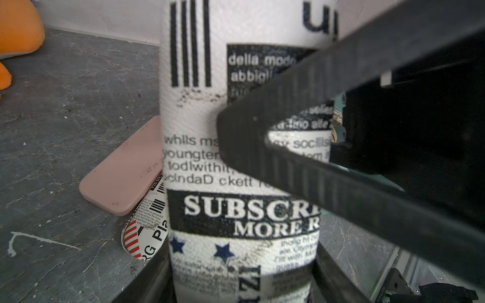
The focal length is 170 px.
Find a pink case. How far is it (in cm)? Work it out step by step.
Pixel: (115, 185)
Edge pixels: (115, 149), (149, 187)
Size in pixels = √((149 - 115)² + (187 - 149)²) = 51 px
True size ≈ 7.3 cm
Distance from the camera = focal length × true size / size in pixels = 170 × 7.3 / 51 = 24.3 cm
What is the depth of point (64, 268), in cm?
19.2
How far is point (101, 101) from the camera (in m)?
0.313
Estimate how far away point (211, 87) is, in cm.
5.2
